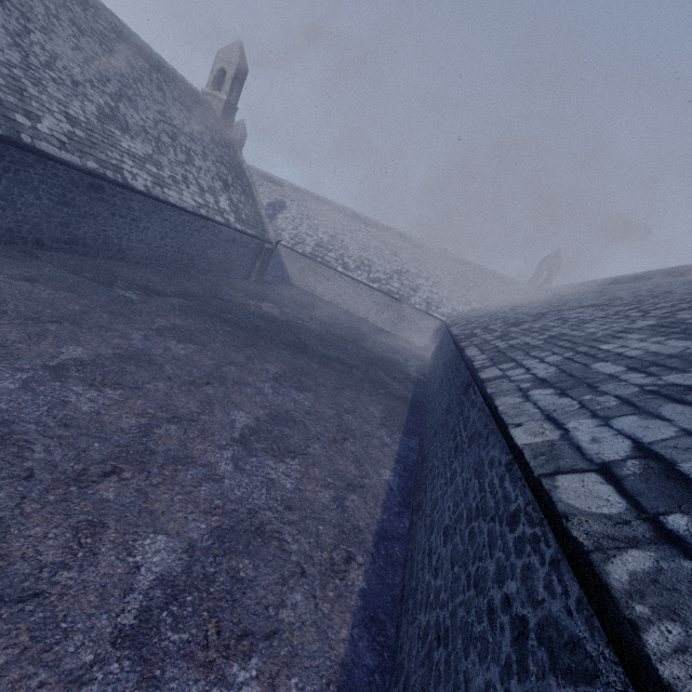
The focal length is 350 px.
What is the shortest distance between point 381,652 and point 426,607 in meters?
0.83

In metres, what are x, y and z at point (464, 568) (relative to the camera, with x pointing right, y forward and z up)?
(1.08, 3.17, -2.03)

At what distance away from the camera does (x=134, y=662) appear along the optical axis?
282cm

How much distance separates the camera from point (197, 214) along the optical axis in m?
16.0

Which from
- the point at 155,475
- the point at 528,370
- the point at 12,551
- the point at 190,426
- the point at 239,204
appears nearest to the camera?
the point at 12,551

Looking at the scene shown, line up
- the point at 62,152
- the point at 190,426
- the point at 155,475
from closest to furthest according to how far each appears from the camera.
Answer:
the point at 155,475 < the point at 190,426 < the point at 62,152

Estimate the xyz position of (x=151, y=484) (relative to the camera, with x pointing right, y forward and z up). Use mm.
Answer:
(-2529, 4508, -1810)

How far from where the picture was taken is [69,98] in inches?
441

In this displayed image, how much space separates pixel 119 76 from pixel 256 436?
16509 mm

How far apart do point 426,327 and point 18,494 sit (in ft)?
93.6

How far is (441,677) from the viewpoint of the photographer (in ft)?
8.62

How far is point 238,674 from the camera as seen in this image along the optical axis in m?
3.05

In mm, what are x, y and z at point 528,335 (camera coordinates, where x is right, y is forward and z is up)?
(4278, 8125, 241)

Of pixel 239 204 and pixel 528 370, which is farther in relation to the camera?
pixel 239 204

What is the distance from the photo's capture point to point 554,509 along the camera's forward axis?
1993mm

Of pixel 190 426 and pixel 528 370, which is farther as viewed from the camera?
pixel 190 426

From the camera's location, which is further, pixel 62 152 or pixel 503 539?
pixel 62 152

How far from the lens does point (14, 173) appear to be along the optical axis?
948 centimetres

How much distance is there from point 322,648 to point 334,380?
833 centimetres

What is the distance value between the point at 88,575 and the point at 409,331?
28516 mm

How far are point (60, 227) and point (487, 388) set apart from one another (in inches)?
535

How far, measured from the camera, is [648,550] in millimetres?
1500

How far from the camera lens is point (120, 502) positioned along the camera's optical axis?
4.09m
